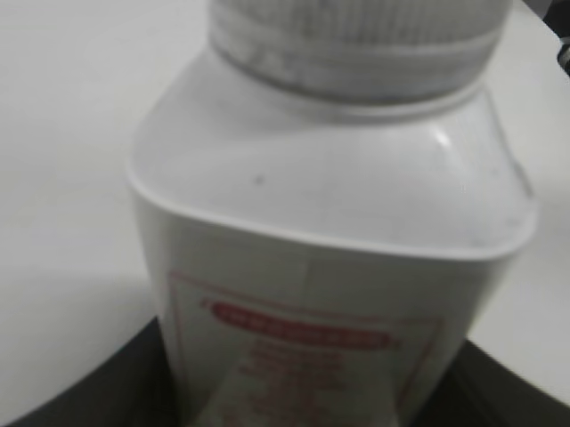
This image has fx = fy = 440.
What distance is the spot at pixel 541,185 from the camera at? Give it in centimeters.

20.6 cm

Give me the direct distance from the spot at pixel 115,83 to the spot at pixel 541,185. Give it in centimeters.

21.4 cm

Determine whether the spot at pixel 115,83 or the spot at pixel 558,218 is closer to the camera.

the spot at pixel 558,218

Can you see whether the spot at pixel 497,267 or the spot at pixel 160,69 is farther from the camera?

the spot at pixel 160,69

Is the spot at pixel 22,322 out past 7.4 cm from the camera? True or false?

true

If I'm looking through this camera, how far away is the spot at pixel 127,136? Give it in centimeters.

19.8 cm

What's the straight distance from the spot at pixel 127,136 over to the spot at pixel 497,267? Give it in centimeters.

16.4 cm

